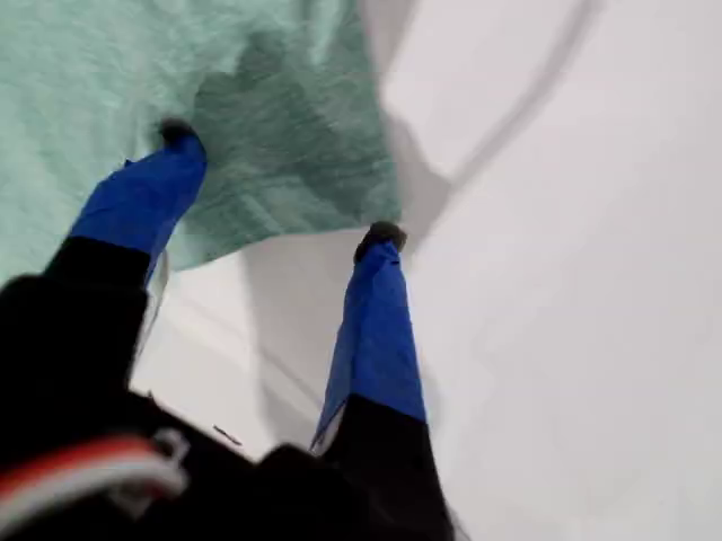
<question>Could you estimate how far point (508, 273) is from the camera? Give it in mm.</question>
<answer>216 mm, roughly.</answer>
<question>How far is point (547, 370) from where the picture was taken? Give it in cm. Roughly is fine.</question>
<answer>23 cm, roughly.</answer>
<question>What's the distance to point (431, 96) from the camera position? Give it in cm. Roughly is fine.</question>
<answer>Its depth is about 19 cm.</answer>
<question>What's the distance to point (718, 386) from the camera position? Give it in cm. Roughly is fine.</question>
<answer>It's roughly 22 cm from the lens.</answer>
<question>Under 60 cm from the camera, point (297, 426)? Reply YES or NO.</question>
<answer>YES.</answer>
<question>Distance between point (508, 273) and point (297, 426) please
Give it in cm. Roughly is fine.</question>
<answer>Somewhere around 14 cm.</answer>
